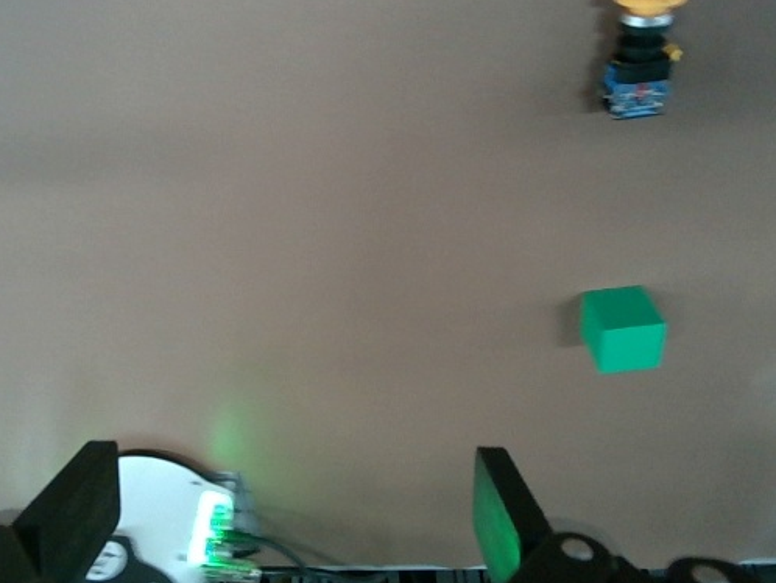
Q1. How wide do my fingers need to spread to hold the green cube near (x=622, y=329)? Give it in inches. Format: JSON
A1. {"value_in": 2.6}

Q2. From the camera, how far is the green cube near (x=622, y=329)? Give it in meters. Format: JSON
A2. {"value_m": 0.478}

